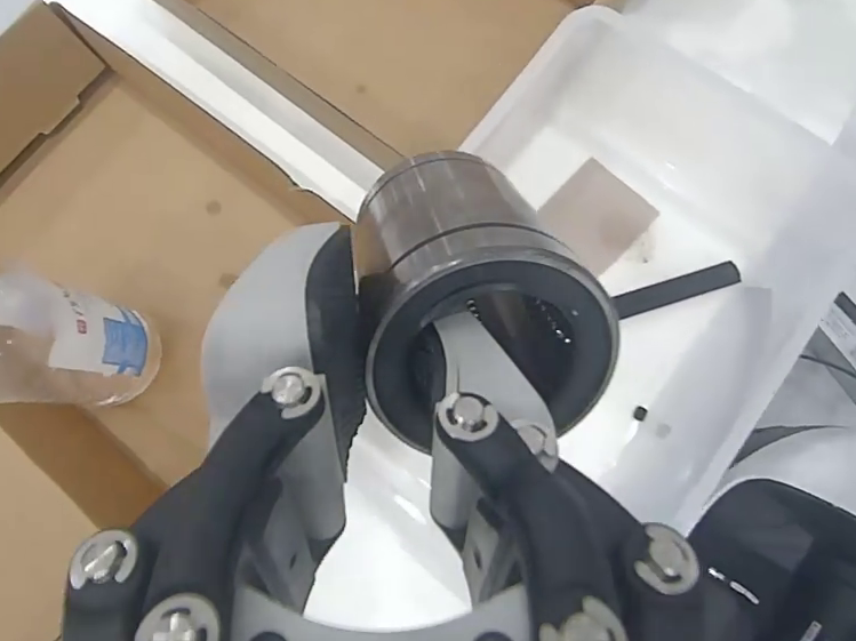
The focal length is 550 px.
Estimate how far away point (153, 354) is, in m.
0.36
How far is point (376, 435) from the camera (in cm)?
35.1
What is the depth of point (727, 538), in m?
0.72
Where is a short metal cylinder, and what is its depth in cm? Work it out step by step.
Position in the image: (449, 237)
Endpoints: (363, 307), (599, 285)
Apparent size = √((599 - 363)² + (307 - 285)²) = 237 px
Actual size ≈ 5.1 cm
Distance from the camera = focal length × actual size / apparent size = 550 × 5.1 / 237 = 11.8 cm
